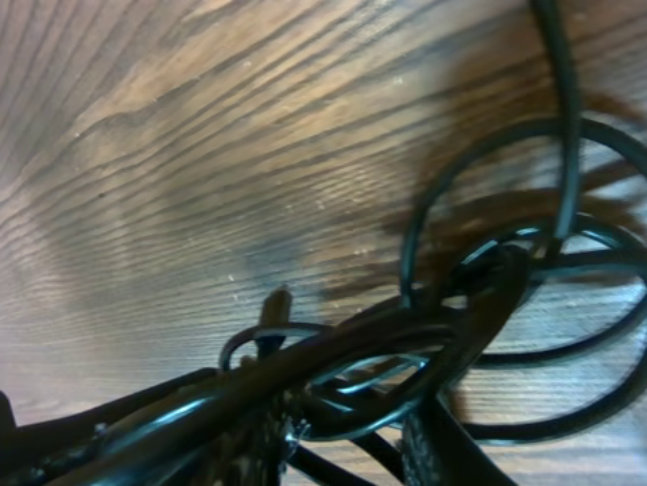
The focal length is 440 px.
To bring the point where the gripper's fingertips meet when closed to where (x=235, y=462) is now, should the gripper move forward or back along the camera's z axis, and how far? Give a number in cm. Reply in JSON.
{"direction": "back", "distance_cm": 3.4}

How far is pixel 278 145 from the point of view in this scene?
139 mm

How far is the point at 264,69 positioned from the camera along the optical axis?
0.127 m

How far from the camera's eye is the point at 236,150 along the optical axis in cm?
14.9

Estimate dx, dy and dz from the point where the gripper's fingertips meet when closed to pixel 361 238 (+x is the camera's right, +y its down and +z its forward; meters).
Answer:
(0.007, -0.036, 0.047)

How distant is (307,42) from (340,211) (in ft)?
0.165

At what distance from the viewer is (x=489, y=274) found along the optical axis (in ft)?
0.387

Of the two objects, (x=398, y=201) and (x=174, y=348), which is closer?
(x=398, y=201)

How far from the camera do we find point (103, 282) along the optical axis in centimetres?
25.1

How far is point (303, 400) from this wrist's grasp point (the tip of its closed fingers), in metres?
0.010

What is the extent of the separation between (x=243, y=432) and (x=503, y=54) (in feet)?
0.302

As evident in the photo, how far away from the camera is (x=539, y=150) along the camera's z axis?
0.330 ft

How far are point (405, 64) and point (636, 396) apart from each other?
0.115m

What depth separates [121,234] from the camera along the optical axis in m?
0.213

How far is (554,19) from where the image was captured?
8.6 cm

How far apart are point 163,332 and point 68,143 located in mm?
109

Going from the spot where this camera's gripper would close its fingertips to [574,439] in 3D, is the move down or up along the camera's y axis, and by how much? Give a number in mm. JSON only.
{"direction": "down", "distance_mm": 32}

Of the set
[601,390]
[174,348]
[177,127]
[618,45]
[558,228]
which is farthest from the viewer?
[174,348]

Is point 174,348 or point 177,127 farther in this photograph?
point 174,348

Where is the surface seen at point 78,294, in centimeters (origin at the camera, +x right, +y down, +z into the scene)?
(-14.9, 3.2, 27.6)

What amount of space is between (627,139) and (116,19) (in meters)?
0.152

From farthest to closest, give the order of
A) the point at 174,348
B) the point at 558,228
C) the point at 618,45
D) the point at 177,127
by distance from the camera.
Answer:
the point at 174,348, the point at 177,127, the point at 558,228, the point at 618,45

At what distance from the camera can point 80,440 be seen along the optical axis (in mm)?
111

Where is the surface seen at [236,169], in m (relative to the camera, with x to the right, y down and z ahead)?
(-0.030, -0.025, 0.153)

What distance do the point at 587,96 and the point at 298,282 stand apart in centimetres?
11.3

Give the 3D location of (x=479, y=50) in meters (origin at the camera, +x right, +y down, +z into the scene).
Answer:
(0.035, -0.043, 0.096)

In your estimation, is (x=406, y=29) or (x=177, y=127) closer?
(x=406, y=29)
